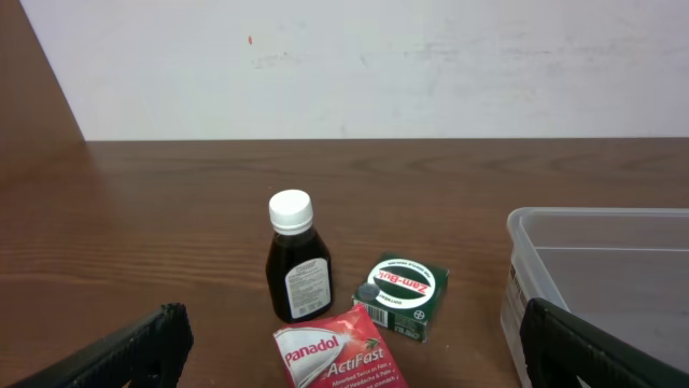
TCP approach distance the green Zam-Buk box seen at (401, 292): 148 mm
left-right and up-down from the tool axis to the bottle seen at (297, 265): Left: 37 mm and down: 88 mm
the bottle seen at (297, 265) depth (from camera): 257 mm
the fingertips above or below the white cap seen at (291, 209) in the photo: Below
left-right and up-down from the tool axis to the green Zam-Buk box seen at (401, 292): Right: 43 mm and down: 122 mm
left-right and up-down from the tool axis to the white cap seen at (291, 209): Left: 39 mm and down: 44 mm
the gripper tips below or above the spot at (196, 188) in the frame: Below
